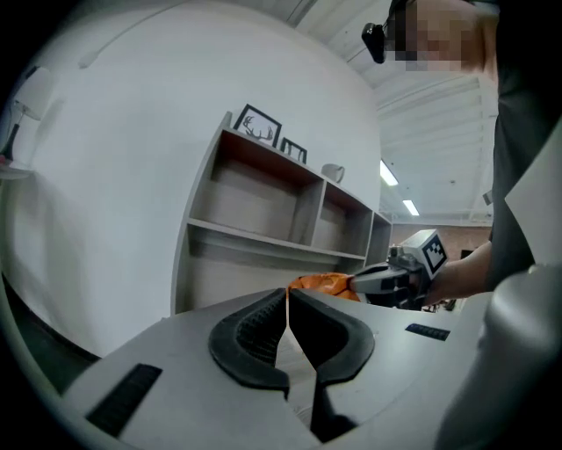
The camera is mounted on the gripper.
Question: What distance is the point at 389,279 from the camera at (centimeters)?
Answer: That's 17.1 cm.

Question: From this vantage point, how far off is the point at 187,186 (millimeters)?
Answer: 309 mm.

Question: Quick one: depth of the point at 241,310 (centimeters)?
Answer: Maybe 6.7 cm.

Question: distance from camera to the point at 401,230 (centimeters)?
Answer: Roughly 373.0 cm.

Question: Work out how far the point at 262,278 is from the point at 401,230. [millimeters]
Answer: roughly 5343 mm

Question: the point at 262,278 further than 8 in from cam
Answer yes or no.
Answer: yes

